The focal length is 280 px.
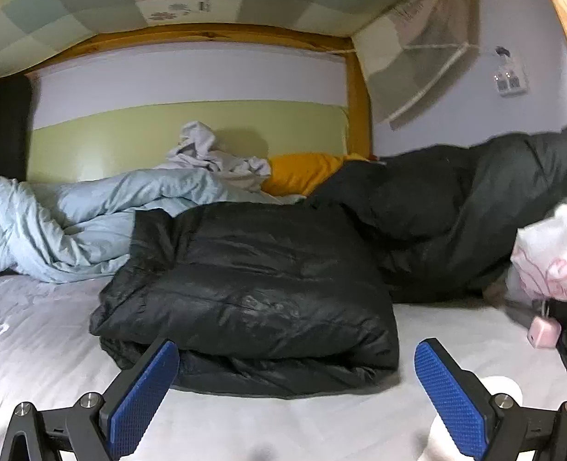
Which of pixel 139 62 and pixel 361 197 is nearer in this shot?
pixel 361 197

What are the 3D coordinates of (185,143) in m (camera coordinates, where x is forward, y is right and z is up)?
(0.917, -0.343, 0.310)

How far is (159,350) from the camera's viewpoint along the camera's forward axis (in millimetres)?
95

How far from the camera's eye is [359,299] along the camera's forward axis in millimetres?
203

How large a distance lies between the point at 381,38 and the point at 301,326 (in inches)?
44.45

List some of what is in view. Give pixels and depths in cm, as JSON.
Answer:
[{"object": "white bed sheet", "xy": [298, 454], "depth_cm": 14.3}]

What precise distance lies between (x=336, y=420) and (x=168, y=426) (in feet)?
0.438

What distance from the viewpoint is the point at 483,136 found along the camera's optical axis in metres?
0.648

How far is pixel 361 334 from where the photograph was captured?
0.608 feet

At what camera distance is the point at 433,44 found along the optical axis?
644 millimetres

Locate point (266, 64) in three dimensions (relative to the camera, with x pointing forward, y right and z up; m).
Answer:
(1.080, -0.081, 0.725)

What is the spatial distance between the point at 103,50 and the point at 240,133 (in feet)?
2.490

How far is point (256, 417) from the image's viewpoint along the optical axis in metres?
0.184

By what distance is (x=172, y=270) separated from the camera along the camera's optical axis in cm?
23.4

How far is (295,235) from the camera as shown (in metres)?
0.280

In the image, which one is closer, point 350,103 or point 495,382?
point 495,382

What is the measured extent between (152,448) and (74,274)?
578mm

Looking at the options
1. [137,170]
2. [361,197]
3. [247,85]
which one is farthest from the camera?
[247,85]
